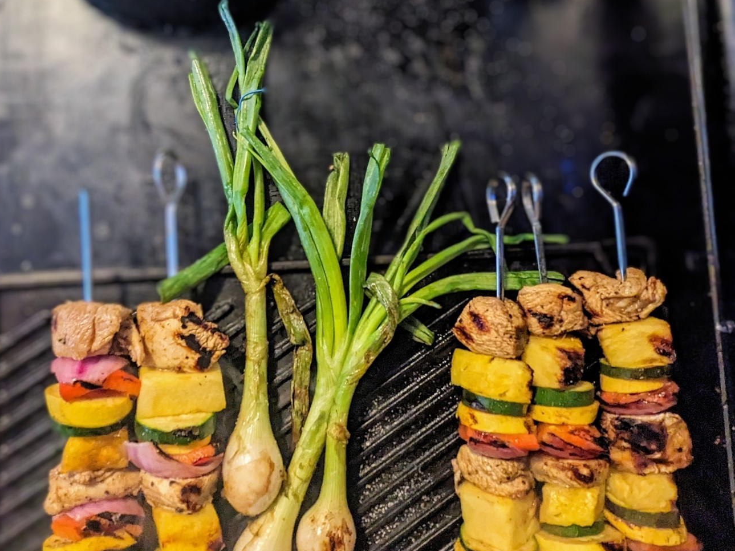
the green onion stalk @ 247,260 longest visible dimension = 10.6 inches
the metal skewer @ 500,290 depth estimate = 19.4 inches
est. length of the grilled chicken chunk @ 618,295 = 2.0 inches
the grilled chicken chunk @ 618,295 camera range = 19.2 inches
